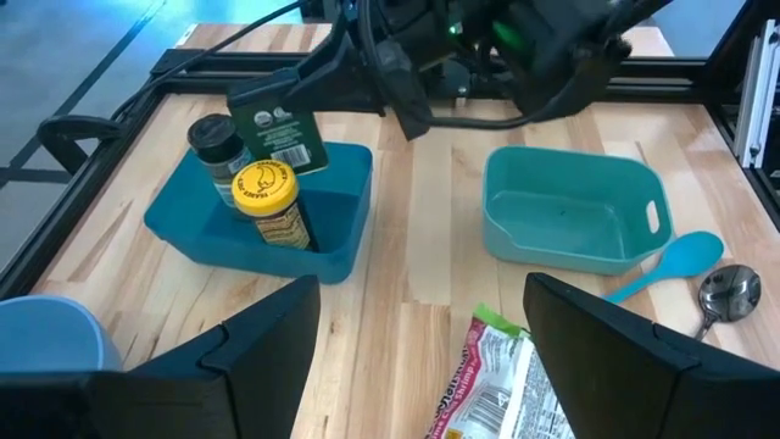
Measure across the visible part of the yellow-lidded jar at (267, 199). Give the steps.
Actual span ≈ 7.1 cm
Endpoints: (257, 161), (280, 246)
Apparent span = √((280 − 257)² + (246 − 161)²) = 88 px
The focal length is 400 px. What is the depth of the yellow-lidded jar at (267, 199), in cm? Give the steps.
Distance from the camera = focal length × actual span ÷ apparent span = 400 × 7.1 ÷ 88 = 32.3 cm
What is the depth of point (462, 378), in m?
0.300
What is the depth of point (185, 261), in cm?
39.2
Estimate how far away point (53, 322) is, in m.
0.303
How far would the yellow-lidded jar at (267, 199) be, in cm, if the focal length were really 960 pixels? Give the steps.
Distance from the camera = focal length × actual span ÷ apparent span = 960 × 7.1 ÷ 88 = 77.5 cm
